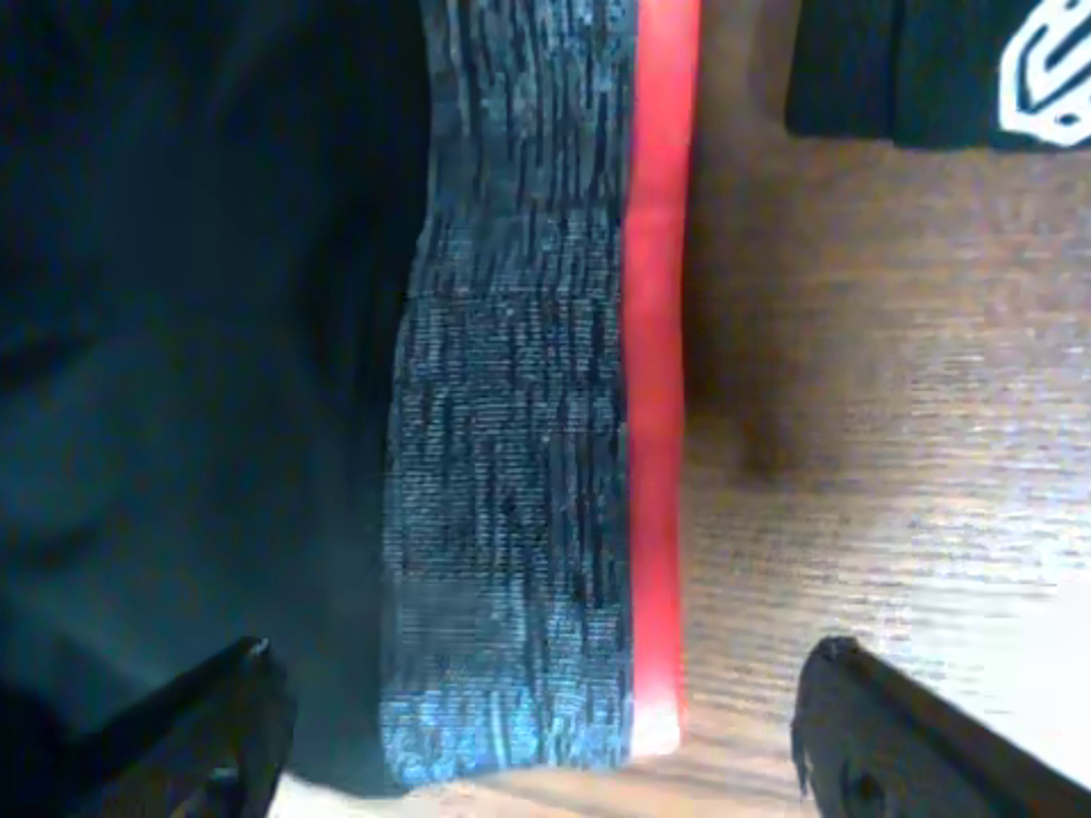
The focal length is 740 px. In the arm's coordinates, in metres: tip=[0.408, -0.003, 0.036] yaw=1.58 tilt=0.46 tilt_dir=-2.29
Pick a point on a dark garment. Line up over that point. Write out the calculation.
Dark garment: at (1014, 76)
Going straight down, the gripper lands at: (589, 615)
Offset right in the image ~ 0.054 m
Offset up in the image ~ 0.078 m
Image right, in the arm's axes = (cos(yaw), sin(yaw)) = (cos(1.58), sin(1.58)) = (-0.009, 1.000)
Image up, in the arm's axes = (-sin(yaw), cos(yaw)) = (-1.000, -0.009)
Move = offset right * image right + offset up * image up = 0.054 * (-0.009, 1.000) + 0.078 * (-1.000, -0.009) = (-0.078, 0.053) m
New position = tip + move = (0.408, -0.003) + (-0.078, 0.053) = (0.330, 0.050) m
Length of the move = sqrt((-0.078)**2 + 0.053**2) = 0.094 m
Already lined up (within 0.02 m)? 0.094 >= 0.02, so no
